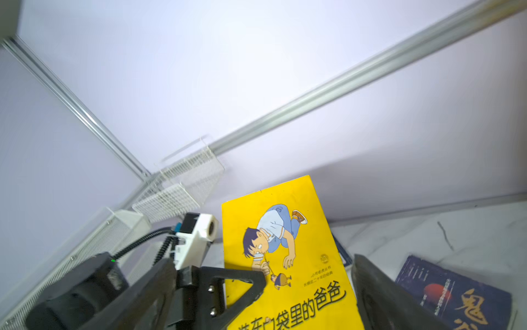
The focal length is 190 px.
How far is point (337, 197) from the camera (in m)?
0.569
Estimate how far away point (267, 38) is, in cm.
38.2
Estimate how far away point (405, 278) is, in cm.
40.3
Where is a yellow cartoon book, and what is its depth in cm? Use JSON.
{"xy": [279, 241], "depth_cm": 26.2}
